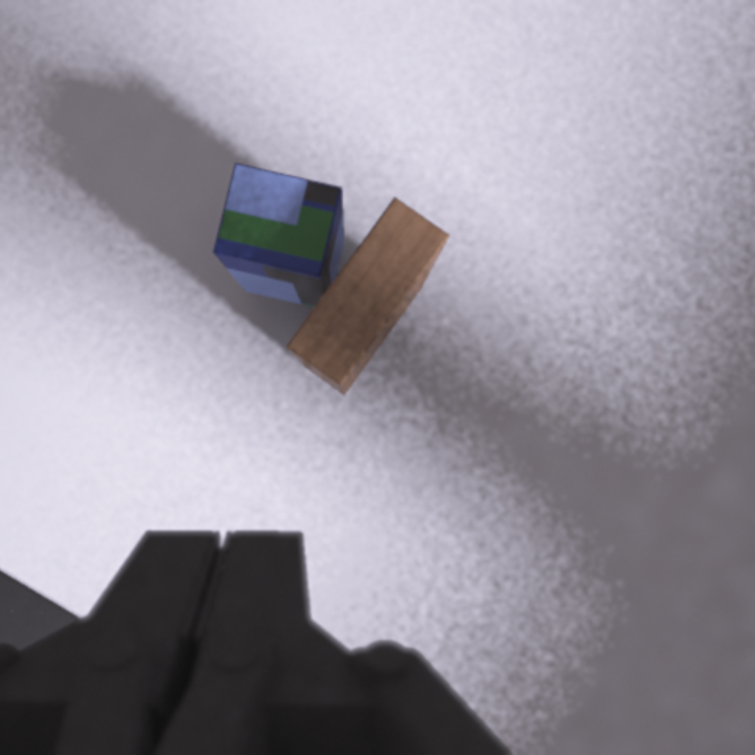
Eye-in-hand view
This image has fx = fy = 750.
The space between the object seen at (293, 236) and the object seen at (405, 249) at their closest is 7 millimetres.
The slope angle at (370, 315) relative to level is 0 deg.
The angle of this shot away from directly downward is 4 deg.
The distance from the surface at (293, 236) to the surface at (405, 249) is 42 millimetres.
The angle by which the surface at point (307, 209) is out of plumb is 90 deg.
